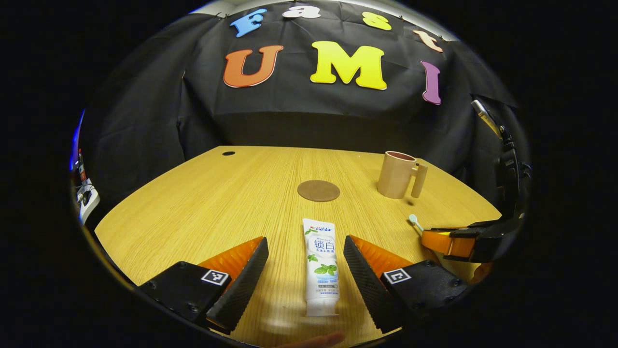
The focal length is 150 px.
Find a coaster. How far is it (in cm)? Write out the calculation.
Pixel: (320, 191)
Edge pixels: (297, 190), (339, 190)
Span in the image = 339 - 297 = 42 px
True span ~ 9.3 cm
Distance from the camera = focal length * true span / span in the image = 150 * 9.3 / 42 = 33.2 cm
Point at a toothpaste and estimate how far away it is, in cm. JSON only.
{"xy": [322, 271], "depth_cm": 12.9}
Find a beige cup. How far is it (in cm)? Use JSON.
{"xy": [402, 167], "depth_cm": 27.3}
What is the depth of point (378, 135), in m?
0.620
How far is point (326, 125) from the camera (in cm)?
60.9
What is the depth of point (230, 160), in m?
0.482
